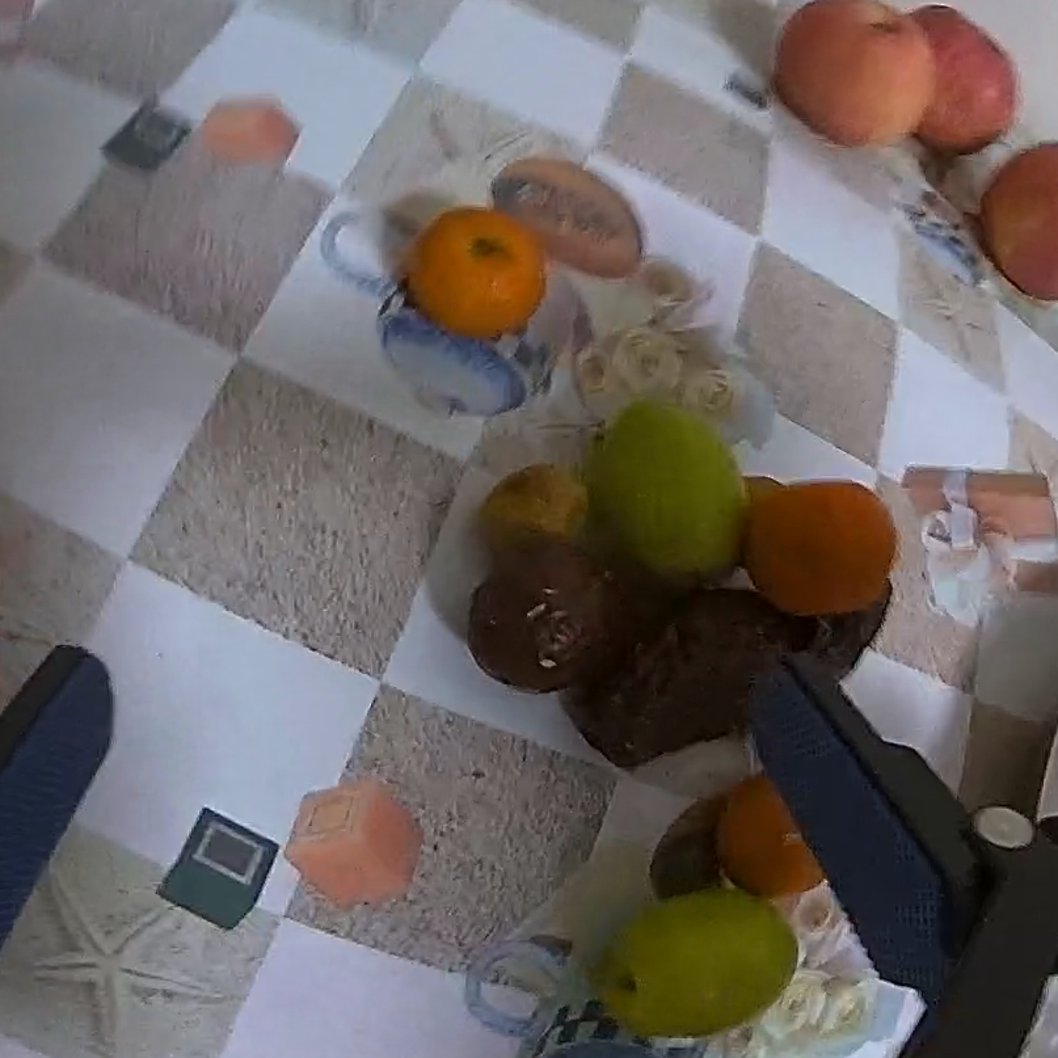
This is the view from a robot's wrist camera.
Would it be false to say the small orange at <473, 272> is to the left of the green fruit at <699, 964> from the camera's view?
No.
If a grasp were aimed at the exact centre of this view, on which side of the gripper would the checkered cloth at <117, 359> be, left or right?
Left.
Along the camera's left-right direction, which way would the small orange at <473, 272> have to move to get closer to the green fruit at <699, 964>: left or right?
Right.
